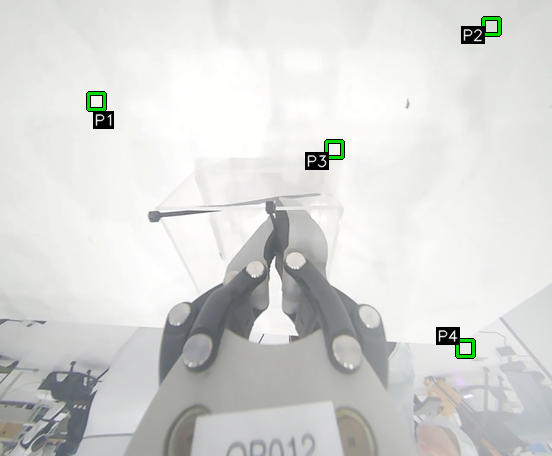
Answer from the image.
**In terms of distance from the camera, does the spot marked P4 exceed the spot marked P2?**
Yes

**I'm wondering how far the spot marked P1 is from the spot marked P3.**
Roughly 132 mm

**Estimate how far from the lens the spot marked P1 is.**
Roughly 101 mm

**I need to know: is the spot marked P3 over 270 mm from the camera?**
No

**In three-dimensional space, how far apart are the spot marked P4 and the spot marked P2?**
Roughly 3088 mm

